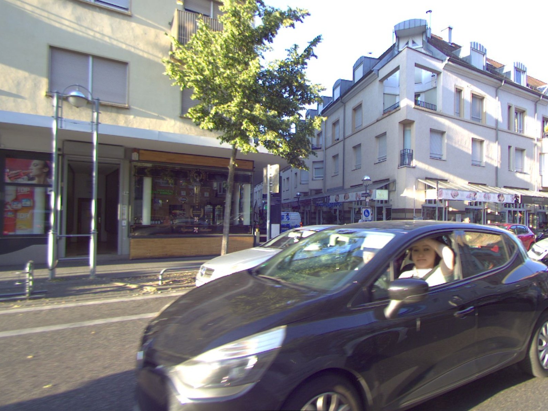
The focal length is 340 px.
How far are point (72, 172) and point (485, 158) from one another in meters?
23.8

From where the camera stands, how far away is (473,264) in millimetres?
3313

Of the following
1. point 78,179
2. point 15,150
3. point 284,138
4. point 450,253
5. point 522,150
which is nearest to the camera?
point 450,253

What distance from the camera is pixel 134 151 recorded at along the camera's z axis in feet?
38.2

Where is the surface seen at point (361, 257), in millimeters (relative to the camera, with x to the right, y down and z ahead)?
(918, 515, 3475)

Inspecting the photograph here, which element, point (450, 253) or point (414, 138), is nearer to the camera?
point (450, 253)

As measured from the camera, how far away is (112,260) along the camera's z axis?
36.6 feet

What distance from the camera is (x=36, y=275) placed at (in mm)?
8552

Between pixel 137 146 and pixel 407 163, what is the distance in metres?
13.4

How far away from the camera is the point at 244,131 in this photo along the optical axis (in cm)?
911

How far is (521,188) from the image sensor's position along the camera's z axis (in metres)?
22.7

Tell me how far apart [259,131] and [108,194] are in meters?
9.95

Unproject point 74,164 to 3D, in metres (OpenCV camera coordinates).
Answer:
(-7.72, -1.54, 13.50)

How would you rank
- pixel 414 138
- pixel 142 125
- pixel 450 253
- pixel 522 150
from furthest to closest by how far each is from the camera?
1. pixel 522 150
2. pixel 414 138
3. pixel 142 125
4. pixel 450 253

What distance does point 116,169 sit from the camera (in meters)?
14.0

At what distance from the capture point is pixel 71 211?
15685mm

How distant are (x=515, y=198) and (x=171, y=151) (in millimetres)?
21504

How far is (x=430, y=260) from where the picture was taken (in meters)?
3.09

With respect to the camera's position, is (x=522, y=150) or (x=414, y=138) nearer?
(x=414, y=138)

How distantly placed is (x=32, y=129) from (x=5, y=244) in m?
3.30

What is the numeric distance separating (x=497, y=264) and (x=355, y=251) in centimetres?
138

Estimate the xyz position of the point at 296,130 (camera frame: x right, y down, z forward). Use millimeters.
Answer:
(591, -1905, 8895)

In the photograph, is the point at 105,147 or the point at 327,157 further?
the point at 327,157
